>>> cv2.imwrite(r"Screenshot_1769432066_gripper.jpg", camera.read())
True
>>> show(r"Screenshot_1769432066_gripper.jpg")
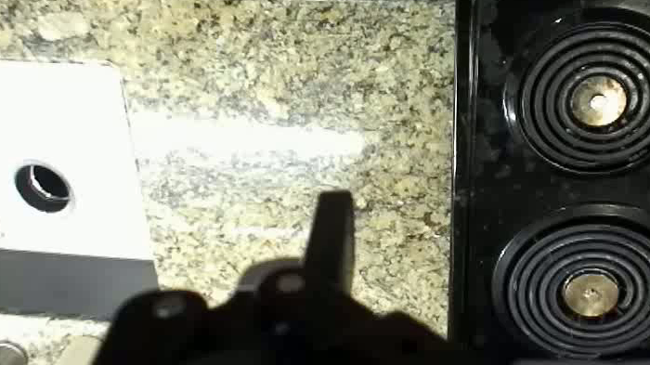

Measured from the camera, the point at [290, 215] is 86.9 centimeters away.
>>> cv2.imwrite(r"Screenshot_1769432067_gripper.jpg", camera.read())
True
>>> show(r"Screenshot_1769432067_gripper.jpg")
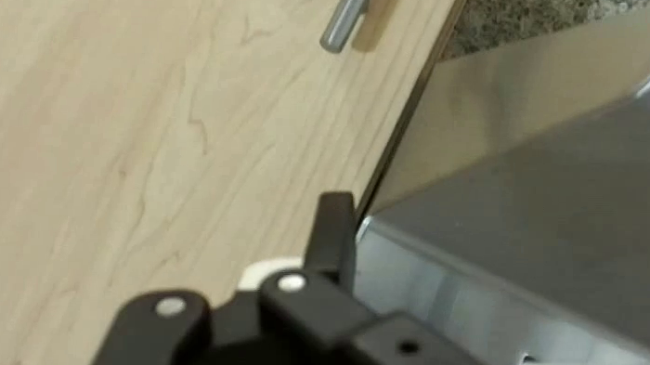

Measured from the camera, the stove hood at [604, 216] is 25.6 centimeters away.
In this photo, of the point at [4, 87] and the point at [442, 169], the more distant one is the point at [4, 87].
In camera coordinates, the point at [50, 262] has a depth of 32.7 centimeters.
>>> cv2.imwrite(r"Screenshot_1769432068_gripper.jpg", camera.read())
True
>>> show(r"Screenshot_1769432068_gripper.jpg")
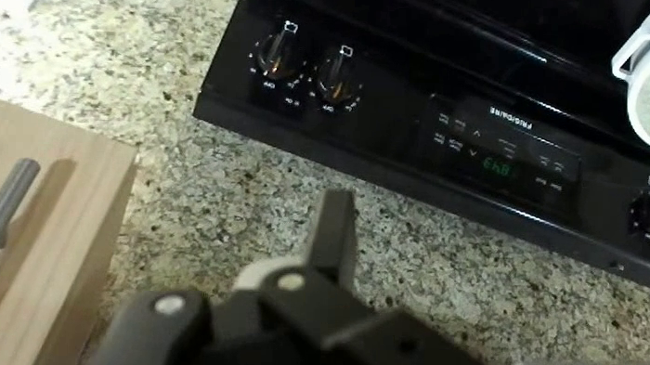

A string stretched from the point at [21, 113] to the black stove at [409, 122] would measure 53.4 centimeters.
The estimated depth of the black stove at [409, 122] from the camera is 89.0 centimeters.
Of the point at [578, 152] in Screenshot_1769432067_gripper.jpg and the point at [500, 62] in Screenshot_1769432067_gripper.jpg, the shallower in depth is the point at [578, 152] in Screenshot_1769432067_gripper.jpg.
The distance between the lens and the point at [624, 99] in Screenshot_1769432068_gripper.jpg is 100.5 centimeters.
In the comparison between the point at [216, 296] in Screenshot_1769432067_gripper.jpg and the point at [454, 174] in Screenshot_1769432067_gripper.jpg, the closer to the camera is the point at [454, 174] in Screenshot_1769432067_gripper.jpg.
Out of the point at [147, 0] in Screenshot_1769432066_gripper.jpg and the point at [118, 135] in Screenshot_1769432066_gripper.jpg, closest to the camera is the point at [147, 0] in Screenshot_1769432066_gripper.jpg.
